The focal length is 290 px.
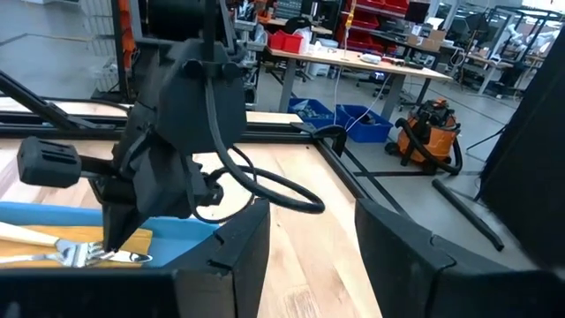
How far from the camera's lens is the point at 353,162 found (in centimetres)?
245.6

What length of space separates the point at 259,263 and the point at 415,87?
5.059m

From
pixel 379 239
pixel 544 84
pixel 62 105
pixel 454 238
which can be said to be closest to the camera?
pixel 379 239

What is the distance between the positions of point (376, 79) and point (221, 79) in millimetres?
4770

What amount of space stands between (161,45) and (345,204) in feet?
1.296

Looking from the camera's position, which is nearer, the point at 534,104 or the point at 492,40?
the point at 534,104

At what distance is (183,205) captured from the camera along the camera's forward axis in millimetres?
234

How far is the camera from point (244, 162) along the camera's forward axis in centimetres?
57.1

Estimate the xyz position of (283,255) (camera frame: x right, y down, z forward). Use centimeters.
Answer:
(0.0, 13.0, 38.8)

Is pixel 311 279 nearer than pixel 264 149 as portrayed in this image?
Yes

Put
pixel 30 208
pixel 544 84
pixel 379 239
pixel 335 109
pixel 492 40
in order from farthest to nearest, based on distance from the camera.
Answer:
pixel 492 40, pixel 335 109, pixel 544 84, pixel 30 208, pixel 379 239

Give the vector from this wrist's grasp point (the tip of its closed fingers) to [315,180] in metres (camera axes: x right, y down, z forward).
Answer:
(0.052, 0.021, 0.453)

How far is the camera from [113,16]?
2143mm

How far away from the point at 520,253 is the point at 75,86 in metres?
3.743

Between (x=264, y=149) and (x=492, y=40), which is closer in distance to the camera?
(x=264, y=149)

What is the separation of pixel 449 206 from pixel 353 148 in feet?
3.049

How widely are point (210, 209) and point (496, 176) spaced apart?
2525 millimetres

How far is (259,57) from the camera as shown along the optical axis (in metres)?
2.109

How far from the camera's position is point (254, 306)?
0.262 feet

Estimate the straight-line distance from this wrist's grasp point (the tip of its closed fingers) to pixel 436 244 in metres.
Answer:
0.049

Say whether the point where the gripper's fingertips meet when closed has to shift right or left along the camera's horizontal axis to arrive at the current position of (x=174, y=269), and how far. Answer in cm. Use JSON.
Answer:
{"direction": "left", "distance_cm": 2.4}

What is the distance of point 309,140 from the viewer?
689 millimetres

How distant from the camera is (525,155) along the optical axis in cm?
198.4

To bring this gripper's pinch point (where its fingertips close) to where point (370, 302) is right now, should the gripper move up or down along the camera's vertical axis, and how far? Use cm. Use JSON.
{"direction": "down", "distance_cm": 15.6}

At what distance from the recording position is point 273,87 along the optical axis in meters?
3.566

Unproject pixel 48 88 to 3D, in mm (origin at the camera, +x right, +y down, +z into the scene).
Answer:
(-2042, -623, 2453)

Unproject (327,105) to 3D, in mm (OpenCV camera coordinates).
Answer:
(496, -628, 3265)
